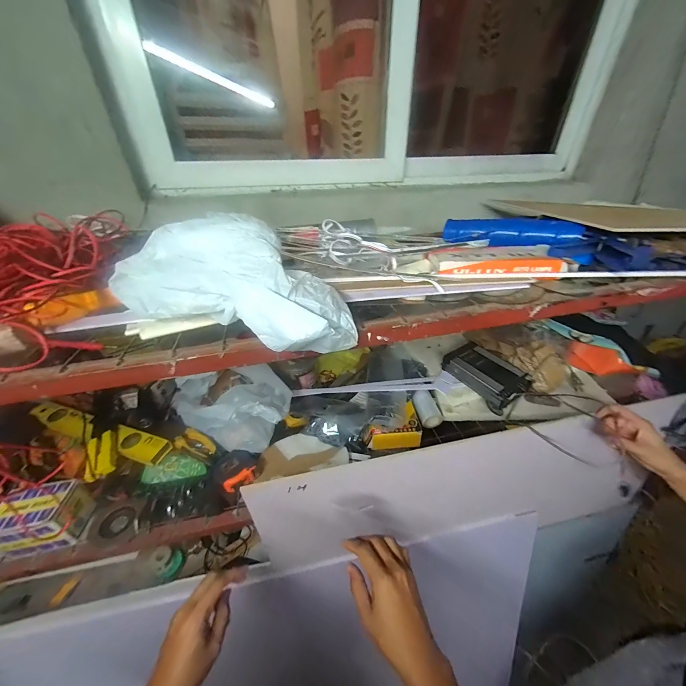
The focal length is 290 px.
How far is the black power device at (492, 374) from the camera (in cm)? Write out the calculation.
Endpoints: (457, 348), (517, 399)
Physical span: about 19.8 cm
Span in the image = sqrt((517 - 457)^2 + (399 - 348)^2) = 79 px
Distance from the camera = focal length * physical span / span in the image = 290 * 19.8 / 79 = 72.7 cm
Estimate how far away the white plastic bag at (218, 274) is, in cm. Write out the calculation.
Endpoints: (114, 268), (357, 331)
Physical span: about 30.3 cm
Span in the image = sqrt((357 - 114)^2 + (331 - 268)^2) = 251 px
Distance from the camera = focal length * physical span / span in the image = 290 * 30.3 / 251 = 35.0 cm
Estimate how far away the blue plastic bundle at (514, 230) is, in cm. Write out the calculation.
Endpoints: (442, 231), (586, 231)
Physical span: about 26.9 cm
Span in the image = 586 - 442 = 144 px
Distance from the camera = focal length * physical span / span in the image = 290 * 26.9 / 144 = 54.2 cm
